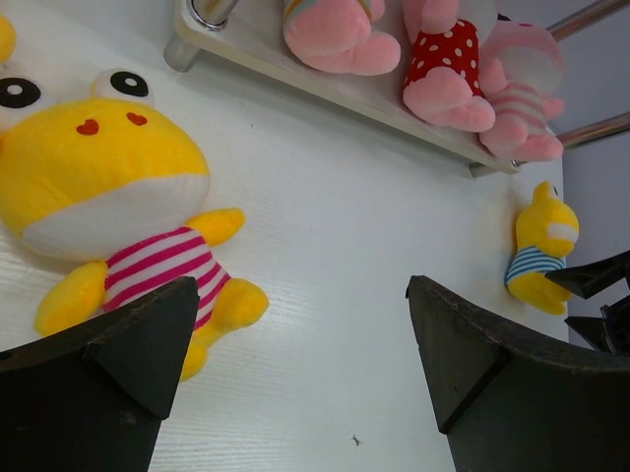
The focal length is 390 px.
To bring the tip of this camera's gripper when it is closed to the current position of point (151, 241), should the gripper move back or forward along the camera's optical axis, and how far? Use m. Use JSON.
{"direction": "forward", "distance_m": 0.079}

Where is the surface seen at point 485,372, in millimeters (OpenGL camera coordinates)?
(37, -29, -84)

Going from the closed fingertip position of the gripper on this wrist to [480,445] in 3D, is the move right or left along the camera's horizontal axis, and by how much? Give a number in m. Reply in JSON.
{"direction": "right", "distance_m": 0.043}

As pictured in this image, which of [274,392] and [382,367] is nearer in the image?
[274,392]

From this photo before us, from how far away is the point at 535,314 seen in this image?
655 millimetres

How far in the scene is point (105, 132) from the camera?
0.681 ft

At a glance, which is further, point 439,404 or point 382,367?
point 382,367

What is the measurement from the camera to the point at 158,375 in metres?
0.114

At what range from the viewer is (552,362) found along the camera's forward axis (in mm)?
65

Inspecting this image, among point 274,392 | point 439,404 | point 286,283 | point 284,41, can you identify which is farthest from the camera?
point 286,283

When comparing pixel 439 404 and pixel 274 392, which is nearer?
pixel 439 404

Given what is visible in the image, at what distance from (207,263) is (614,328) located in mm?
478

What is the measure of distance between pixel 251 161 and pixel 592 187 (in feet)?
2.622

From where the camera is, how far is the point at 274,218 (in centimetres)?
35.8

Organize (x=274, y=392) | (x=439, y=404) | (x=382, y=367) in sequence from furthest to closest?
1. (x=382, y=367)
2. (x=274, y=392)
3. (x=439, y=404)

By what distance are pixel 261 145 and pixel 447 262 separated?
30.1 cm

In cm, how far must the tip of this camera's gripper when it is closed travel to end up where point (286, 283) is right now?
21.0

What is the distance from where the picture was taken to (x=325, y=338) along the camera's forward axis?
37.5 cm

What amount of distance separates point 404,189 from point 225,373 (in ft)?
1.002

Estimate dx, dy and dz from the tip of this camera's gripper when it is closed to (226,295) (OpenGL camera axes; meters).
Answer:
(-0.054, -0.019, -0.102)

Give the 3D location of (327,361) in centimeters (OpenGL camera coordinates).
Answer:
(0.9, -11.6, -37.2)

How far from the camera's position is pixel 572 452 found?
6.1 cm

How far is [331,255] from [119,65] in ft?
0.804

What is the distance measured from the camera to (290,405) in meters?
0.341

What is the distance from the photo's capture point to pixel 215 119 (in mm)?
336

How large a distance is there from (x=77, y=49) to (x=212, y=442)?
30.8 cm

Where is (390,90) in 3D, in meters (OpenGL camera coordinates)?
(0.073, 0.152, -0.385)
